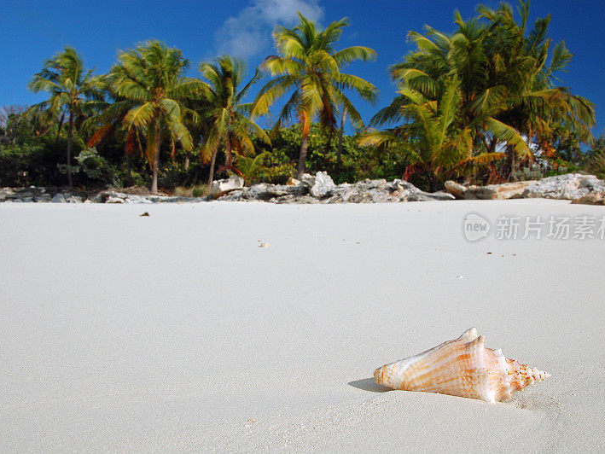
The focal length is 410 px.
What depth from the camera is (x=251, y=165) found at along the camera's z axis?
1580cm

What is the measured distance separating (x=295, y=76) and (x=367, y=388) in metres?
14.5

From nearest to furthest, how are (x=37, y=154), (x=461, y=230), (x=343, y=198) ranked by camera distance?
(x=461, y=230) → (x=343, y=198) → (x=37, y=154)

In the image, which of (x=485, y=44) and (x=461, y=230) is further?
(x=485, y=44)

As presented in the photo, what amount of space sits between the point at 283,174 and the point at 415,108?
5.77 meters

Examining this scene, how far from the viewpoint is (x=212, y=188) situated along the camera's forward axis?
43.7ft

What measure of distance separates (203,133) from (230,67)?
3535mm

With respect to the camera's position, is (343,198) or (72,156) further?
(72,156)

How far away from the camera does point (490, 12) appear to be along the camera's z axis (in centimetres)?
1404

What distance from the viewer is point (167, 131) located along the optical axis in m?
19.0

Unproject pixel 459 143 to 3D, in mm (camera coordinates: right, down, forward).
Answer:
(4166, -2206, 10863)

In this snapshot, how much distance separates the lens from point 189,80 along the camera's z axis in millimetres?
17306

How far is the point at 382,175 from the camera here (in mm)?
14413

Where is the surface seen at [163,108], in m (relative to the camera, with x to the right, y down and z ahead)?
(-5.69, -4.85, 17.10)

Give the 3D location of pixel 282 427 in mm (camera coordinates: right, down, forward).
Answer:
(-43, 443, 916)

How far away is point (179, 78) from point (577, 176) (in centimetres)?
1569

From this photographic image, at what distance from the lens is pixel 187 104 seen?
63.2 ft

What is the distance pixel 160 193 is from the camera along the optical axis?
59.9 ft

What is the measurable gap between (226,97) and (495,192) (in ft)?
42.8

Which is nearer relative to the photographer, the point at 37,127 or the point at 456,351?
the point at 456,351

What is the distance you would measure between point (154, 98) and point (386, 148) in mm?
10287

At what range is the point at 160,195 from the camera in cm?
1642

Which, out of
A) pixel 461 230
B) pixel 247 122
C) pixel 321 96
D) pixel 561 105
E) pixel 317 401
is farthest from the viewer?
pixel 247 122
